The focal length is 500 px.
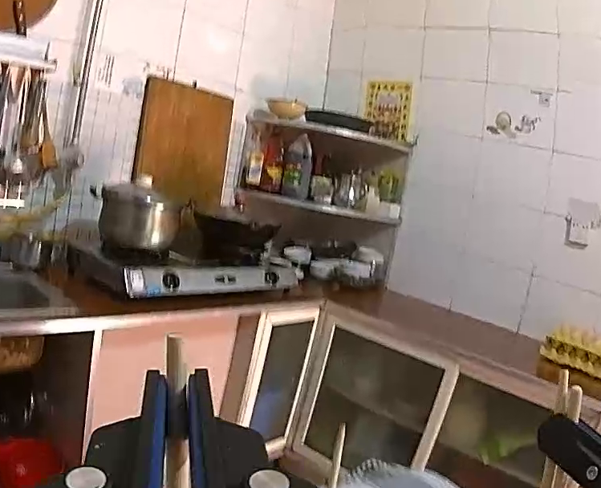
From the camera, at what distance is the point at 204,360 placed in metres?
1.46

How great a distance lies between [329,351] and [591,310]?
107.9cm

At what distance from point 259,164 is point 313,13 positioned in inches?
35.31

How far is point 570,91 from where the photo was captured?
1.76 meters

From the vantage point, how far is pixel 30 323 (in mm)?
920

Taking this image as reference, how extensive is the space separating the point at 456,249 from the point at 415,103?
26.83 inches

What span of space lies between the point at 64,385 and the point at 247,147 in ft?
4.34

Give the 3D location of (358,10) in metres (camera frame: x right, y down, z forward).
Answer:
(0.356, -1.203, 2.383)

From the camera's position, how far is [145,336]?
123.2 cm

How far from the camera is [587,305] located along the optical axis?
5.640 feet

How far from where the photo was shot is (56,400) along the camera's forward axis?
1.18 metres

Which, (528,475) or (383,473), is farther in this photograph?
(528,475)

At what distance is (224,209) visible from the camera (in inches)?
67.93

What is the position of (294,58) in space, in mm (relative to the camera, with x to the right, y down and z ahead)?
(5, -892, 2291)

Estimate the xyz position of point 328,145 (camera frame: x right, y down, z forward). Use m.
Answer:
(0.136, -0.440, 2.220)

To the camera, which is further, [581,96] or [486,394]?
[581,96]

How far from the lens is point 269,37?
2128 mm

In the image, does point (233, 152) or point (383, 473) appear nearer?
point (383, 473)

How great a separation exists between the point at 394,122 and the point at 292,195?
62.4cm

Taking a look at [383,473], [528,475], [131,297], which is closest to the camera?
[383,473]

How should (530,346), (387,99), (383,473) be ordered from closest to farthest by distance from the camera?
(383,473), (530,346), (387,99)

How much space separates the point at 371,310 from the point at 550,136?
104.2 cm

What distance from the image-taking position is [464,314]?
6.694ft
